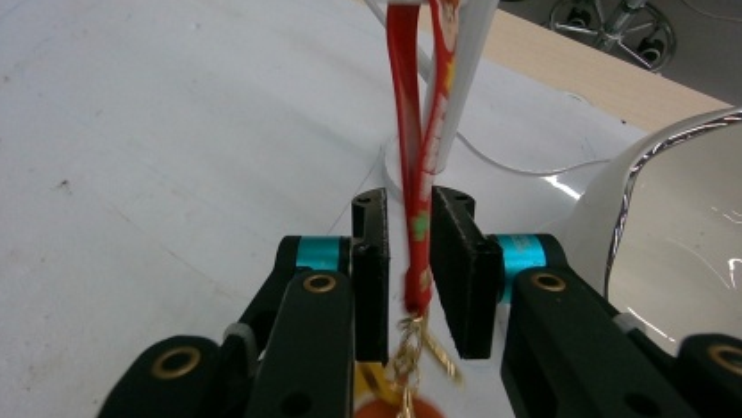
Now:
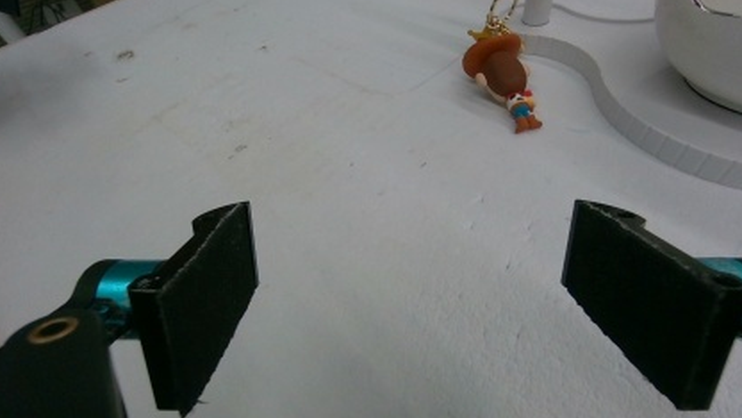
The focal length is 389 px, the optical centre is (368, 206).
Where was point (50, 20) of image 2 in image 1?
out of view
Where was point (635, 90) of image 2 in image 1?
hidden
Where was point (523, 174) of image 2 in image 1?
out of view
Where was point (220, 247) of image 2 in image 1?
on the gripper
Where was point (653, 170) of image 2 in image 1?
out of view
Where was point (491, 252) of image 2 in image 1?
out of view
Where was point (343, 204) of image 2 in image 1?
out of view
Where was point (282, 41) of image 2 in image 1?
[94, 169]
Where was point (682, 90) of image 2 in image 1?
hidden
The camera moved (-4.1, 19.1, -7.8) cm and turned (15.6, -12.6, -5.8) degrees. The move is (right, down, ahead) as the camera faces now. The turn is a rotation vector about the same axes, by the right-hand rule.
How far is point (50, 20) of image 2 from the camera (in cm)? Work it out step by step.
In image 1: out of view, so can't triangulate
Estimated depth ~ 175.3 cm
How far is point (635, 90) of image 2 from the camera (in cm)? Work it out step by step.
In image 1: hidden, so can't triangulate
Estimated depth ~ 23.6 cm
